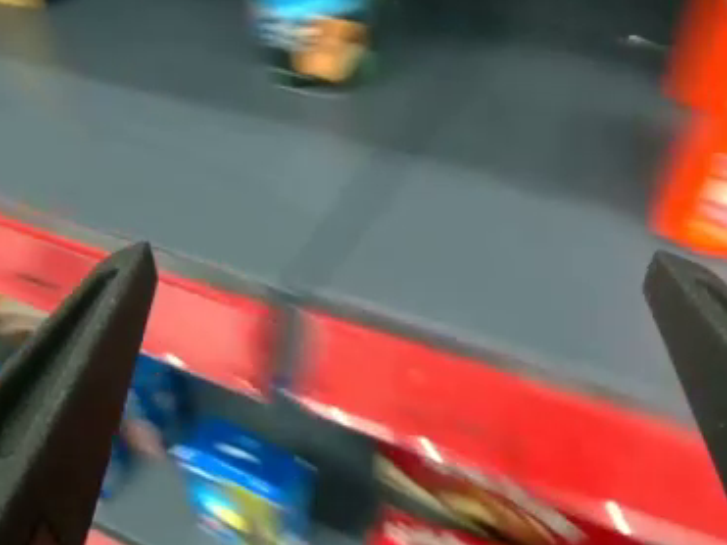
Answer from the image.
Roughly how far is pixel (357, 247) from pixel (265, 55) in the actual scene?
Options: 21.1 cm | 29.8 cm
21.1 cm
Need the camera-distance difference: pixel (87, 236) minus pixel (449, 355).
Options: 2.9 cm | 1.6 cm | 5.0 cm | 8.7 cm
5.0 cm
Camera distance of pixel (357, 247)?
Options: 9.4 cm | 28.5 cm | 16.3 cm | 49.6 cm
28.5 cm
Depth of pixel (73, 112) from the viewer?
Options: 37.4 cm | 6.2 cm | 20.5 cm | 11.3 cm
37.4 cm
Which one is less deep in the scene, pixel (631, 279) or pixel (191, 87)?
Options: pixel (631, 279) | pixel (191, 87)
pixel (631, 279)
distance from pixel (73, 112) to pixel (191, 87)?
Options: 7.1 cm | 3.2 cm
7.1 cm
